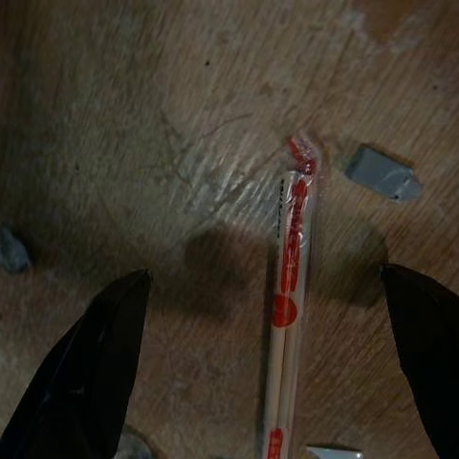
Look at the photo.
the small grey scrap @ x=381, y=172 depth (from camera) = 4.0 inches
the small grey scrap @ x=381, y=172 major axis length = 0.8 inches
